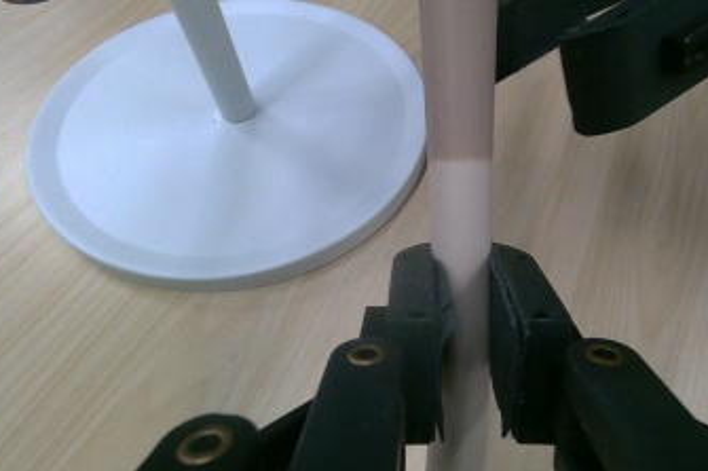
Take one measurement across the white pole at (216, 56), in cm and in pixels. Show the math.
True size ~ 1.7 cm
Edge pixels: (200, 64), (233, 50)
Size in the image = sqrt((233 - 200)**2 + (64 - 50)**2) = 36 px
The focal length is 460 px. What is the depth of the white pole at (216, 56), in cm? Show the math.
Distance = focal length * true size / size in the image = 460 * 1.7 / 36 = 21.7 cm
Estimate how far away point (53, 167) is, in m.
0.221
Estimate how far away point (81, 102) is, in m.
0.243
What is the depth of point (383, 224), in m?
0.225
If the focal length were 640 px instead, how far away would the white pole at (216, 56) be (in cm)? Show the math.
Distance = focal length * true size / size in the image = 640 * 1.7 / 36 = 30.2 cm
